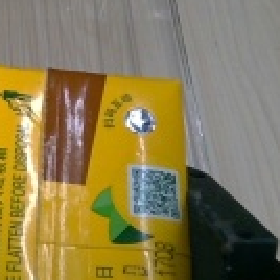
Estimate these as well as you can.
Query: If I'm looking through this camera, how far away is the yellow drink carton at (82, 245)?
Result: 7 centimetres
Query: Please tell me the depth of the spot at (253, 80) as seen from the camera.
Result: 39 centimetres
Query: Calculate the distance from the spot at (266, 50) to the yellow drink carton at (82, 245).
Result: 37 centimetres
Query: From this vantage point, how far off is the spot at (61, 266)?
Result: 7 centimetres
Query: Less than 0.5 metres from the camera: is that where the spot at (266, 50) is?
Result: Yes
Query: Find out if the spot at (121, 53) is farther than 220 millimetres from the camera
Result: Yes
